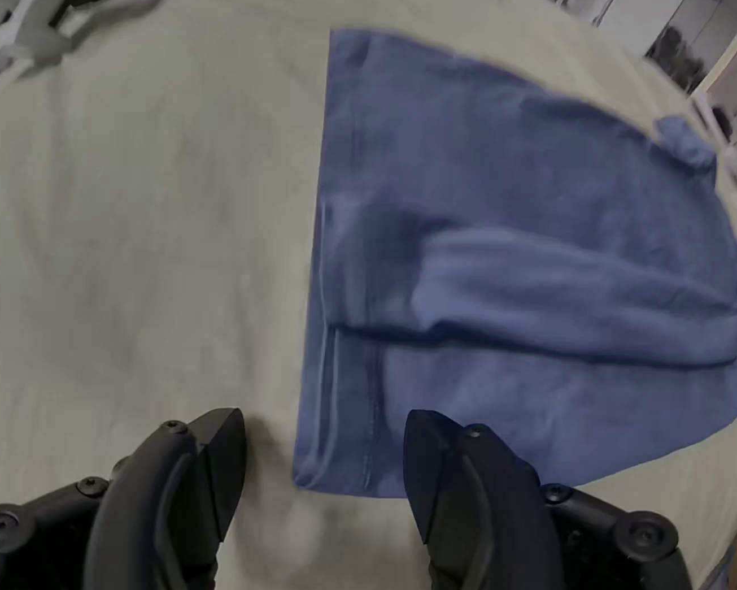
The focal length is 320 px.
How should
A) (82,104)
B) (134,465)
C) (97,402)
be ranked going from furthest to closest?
(82,104) → (97,402) → (134,465)

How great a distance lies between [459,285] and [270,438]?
0.344 feet

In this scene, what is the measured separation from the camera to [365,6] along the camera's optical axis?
24.2 cm

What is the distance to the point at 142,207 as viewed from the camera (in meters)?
0.129

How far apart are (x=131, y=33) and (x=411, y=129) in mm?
296

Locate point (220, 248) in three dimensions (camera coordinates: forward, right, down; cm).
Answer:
(13.1, -6.6, -2.1)

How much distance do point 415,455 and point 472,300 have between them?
7.4 cm

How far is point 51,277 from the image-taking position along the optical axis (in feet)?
0.349

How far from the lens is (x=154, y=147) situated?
14.1 centimetres

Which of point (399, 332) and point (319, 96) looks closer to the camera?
point (399, 332)

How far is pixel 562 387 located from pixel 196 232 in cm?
21.1

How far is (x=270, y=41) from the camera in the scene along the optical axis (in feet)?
0.630

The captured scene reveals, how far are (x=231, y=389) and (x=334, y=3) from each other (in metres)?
0.357

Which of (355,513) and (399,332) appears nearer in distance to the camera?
(355,513)

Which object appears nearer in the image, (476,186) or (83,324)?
(83,324)

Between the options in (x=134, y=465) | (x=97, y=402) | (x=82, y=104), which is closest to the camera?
(x=134, y=465)

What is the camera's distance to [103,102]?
146mm

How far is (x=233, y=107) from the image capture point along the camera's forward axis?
161 mm

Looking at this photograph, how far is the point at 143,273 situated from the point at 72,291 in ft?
0.137

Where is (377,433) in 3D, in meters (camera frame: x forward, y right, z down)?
(0.124, 0.005, 0.057)

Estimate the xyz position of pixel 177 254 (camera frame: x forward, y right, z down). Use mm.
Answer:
(126, -86, -18)

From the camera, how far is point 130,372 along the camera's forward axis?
4.15 inches

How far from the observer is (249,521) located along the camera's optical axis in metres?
0.102
